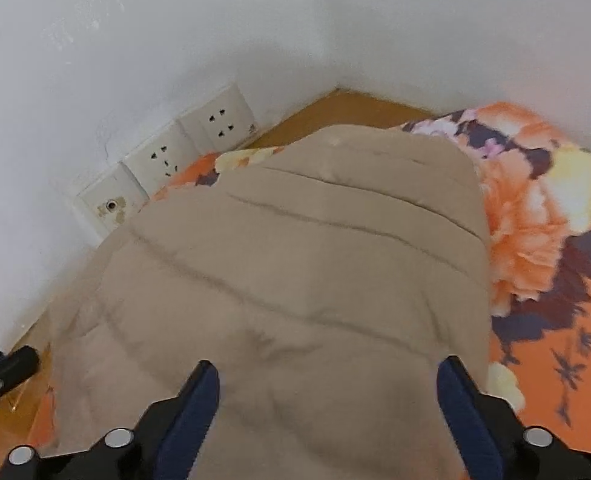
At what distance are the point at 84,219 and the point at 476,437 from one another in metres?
0.538

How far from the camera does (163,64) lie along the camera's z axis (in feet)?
1.373

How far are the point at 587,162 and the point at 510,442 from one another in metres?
0.258

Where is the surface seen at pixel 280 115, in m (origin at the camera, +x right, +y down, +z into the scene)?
(-0.024, -0.181, 0.522)

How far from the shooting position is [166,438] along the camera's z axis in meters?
0.073

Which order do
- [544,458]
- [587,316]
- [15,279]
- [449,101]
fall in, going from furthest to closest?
1. [15,279]
2. [449,101]
3. [587,316]
4. [544,458]

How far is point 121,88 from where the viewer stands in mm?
411

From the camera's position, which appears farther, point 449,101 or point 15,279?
point 15,279

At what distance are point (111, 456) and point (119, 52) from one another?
464 mm

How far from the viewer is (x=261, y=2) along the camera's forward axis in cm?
42.0

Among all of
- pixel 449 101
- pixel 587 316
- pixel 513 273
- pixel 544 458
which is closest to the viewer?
pixel 544 458

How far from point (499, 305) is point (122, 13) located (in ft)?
1.622

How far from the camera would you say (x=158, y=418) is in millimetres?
80

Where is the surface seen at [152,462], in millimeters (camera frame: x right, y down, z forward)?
(-32, 47, 66)

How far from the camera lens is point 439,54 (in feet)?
1.087

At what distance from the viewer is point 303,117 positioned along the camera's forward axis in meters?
0.514

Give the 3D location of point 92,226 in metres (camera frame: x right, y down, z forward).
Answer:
(-0.296, -0.026, 0.485)

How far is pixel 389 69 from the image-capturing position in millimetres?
419

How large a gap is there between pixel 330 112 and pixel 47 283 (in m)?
0.493

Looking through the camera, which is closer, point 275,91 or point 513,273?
point 513,273

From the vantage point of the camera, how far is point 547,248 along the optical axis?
8.09 inches

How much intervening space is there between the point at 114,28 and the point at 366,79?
0.338 metres

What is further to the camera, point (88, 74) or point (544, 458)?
point (88, 74)
